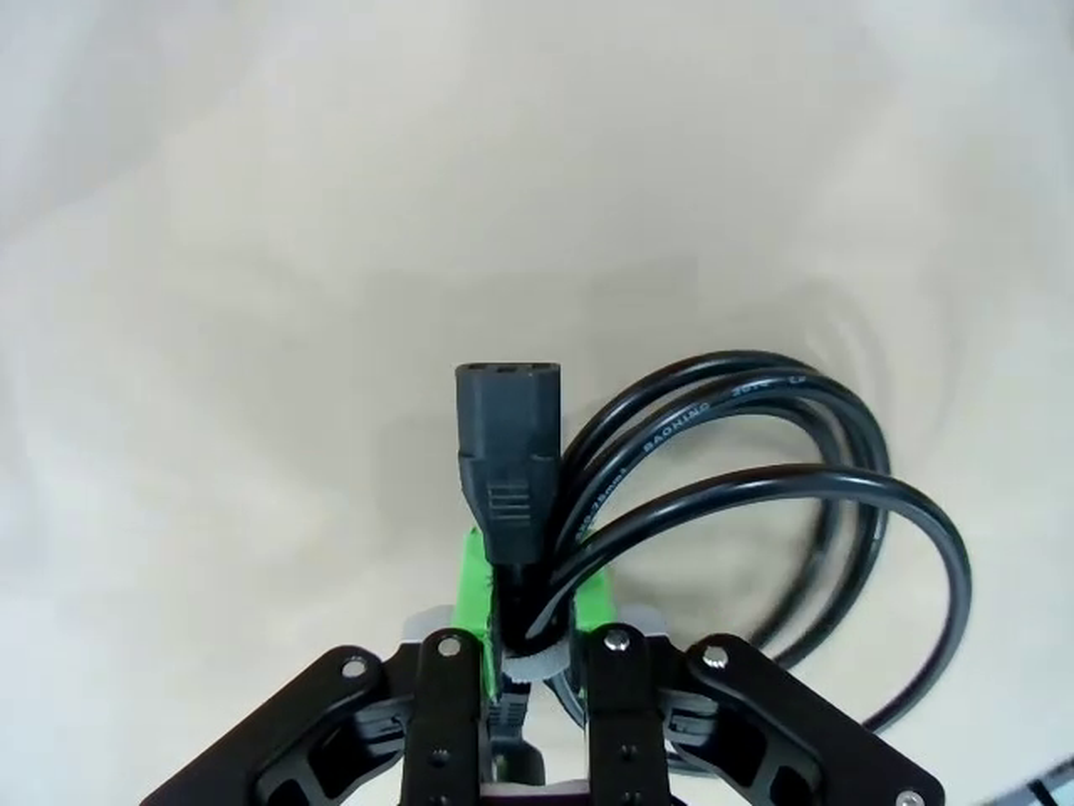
What width must the gripper clear to close on the black plug?
=> Approximately 2.1 cm.
How far off is the black plug from whoever took this picture?
=> Approximately 12.4 cm.
what length is the black plug
=> Approximately 4.4 cm.
